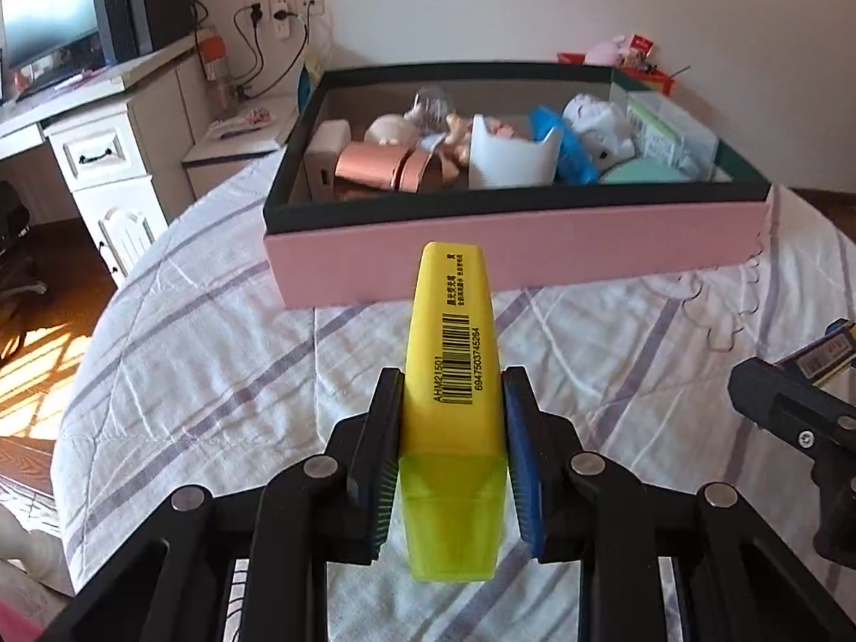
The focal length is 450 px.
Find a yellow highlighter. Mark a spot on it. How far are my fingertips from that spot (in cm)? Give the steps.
Where the fingertips would meet: pixel (448, 383), depth ≈ 13.1 cm
Yellow highlighter: pixel (451, 464), depth ≈ 9.3 cm
Forward = object depth - fingertip depth = 9.3 - 13.1 = -3.8 cm
Right of the fingertips ≈ 0.1 cm
Down from the fingertips ≈ 0.9 cm
Straight-line distance = sqrt(forward^2 + right^2 + down^2) = sqrt((-3.8)^2 + 0.1^2 + 0.9^2) = 3.9 cm
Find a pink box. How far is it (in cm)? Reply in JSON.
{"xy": [331, 252], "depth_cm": 19.9}
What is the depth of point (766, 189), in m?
0.213
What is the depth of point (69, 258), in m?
1.370
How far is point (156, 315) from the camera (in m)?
0.205
